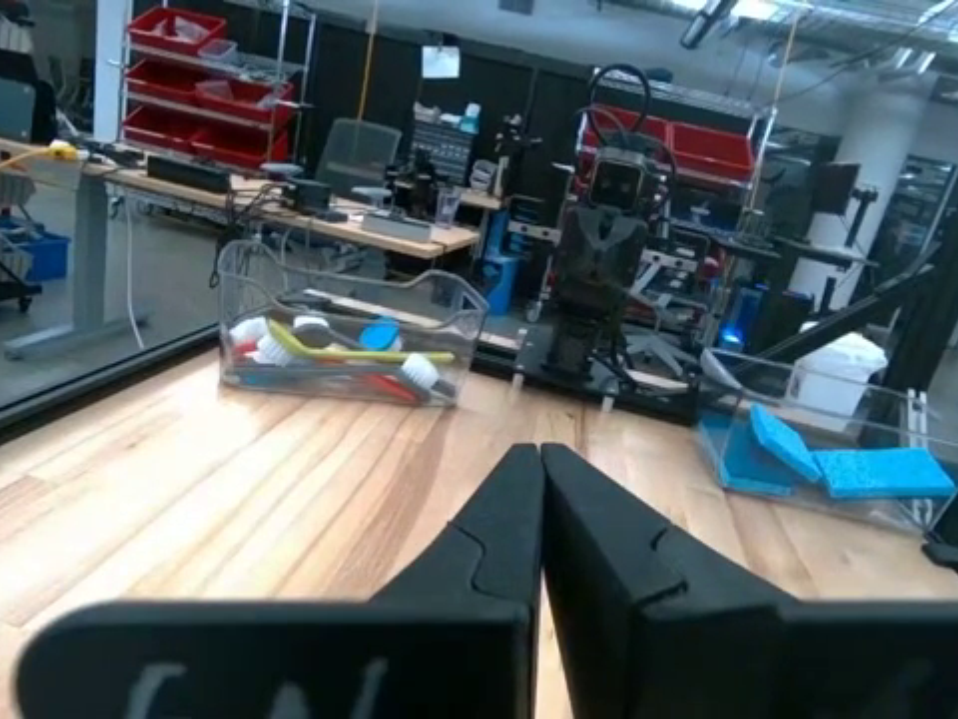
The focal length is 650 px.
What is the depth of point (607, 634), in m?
0.068
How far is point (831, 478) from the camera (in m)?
0.613
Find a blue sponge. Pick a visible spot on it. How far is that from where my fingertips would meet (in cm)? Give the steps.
Where the fingertips would meet: pixel (544, 478), depth: about 11.0 cm
Blue sponge: pixel (867, 472), depth: about 61.3 cm
Ahead = object depth - fingertip depth = 61.3 - 11.0 = 50.3 cm
Right of the fingertips: about 35.6 cm
Down from the fingertips: about 8.3 cm
Distance = sqrt(ahead^2 + right^2 + down^2) = sqrt(50.3^2 + 35.6^2 + 8.3^2) = 62.2 cm
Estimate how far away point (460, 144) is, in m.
4.831
